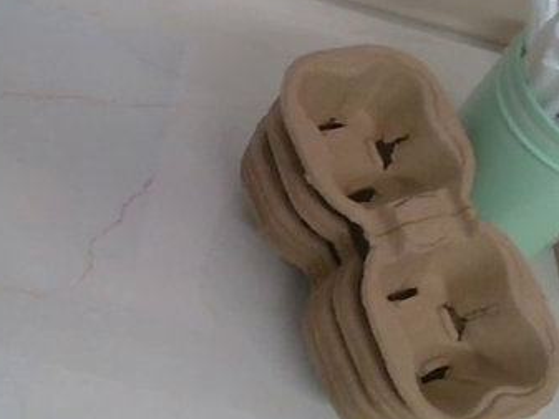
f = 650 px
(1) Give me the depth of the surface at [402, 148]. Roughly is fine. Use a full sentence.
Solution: Measured from the camera, the surface at [402, 148] is 405 millimetres away.
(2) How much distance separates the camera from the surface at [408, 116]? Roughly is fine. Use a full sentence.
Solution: In camera coordinates, the surface at [408, 116] has a depth of 399 millimetres.
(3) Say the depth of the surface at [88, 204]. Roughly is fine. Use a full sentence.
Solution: The surface at [88, 204] lies at roughly 426 millimetres from the camera.
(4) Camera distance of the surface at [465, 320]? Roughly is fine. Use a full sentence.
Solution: The z-distance from the camera to the surface at [465, 320] is 381 millimetres.
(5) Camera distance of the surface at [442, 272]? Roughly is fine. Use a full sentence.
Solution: The surface at [442, 272] appears at a camera distance of 387 millimetres.
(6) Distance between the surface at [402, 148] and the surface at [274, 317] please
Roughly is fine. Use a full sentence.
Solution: A straight line from the surface at [402, 148] to the surface at [274, 317] would be 132 millimetres long.
